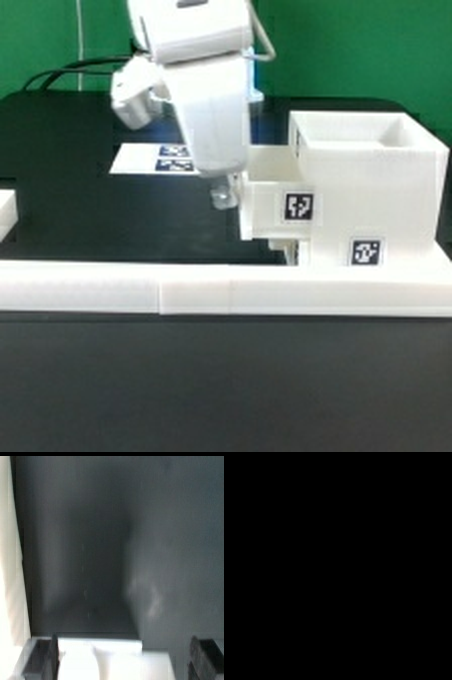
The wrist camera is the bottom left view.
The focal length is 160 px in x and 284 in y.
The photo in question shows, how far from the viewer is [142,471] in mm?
122

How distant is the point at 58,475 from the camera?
4.67 inches

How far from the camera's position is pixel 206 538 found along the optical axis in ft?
0.466

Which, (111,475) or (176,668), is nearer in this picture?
(111,475)

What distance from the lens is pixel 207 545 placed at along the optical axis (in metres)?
0.144

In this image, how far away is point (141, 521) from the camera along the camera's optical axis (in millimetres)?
133

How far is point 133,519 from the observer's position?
0.132 m

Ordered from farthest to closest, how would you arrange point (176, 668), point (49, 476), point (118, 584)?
point (176, 668) → point (118, 584) → point (49, 476)

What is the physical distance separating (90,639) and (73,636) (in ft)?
0.057

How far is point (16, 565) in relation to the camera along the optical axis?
0.132 meters

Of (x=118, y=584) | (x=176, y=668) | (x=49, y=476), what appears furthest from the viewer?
(x=176, y=668)

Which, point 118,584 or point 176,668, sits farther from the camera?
point 176,668

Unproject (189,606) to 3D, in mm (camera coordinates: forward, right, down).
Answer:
(162, 78, 23)

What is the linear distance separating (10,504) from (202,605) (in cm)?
18.2

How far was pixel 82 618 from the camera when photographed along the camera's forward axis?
15.7cm

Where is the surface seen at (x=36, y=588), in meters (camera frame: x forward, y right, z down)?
(0.144, -0.070, 0.011)

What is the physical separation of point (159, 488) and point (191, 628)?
9.7cm

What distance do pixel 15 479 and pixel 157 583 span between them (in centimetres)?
12.8

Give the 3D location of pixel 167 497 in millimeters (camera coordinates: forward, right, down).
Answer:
(129, 44, -32)

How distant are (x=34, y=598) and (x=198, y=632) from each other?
6.69 inches

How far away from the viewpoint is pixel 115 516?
0.130 meters

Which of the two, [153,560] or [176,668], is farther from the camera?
[176,668]

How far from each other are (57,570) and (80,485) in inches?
1.90
